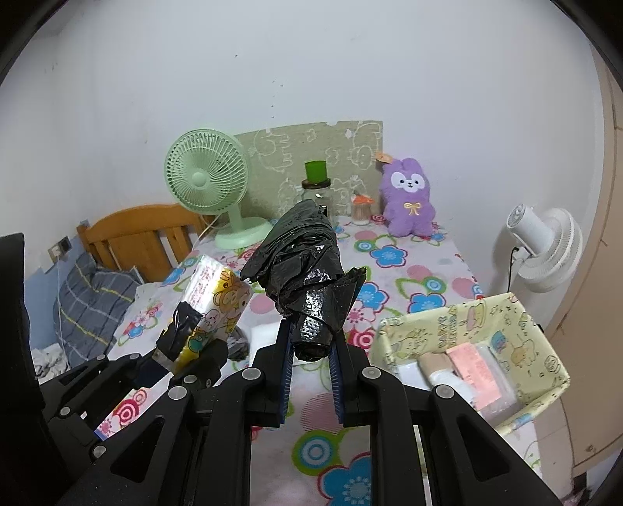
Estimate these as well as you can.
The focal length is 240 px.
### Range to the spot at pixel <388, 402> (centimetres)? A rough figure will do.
6 cm

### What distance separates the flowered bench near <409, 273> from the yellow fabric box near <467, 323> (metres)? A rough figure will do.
0.21 m

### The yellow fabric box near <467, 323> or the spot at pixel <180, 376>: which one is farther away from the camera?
the yellow fabric box near <467, 323>

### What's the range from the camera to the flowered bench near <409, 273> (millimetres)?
448 mm

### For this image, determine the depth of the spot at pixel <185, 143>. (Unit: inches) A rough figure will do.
17 in

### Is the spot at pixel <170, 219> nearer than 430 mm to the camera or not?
no

